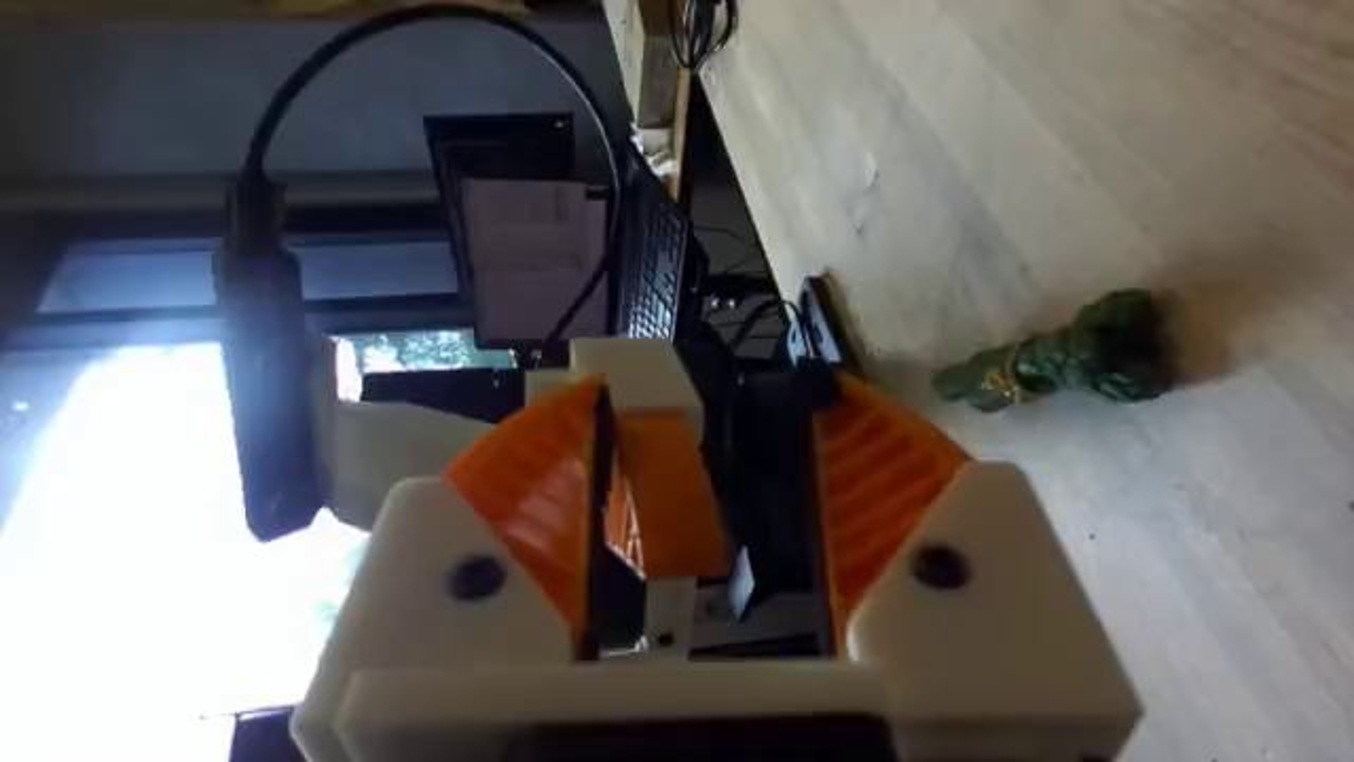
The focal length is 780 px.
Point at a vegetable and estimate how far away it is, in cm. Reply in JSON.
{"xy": [1063, 358], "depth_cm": 24.7}
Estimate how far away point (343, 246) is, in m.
3.262
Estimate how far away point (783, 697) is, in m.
0.093
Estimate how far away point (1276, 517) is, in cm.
20.9
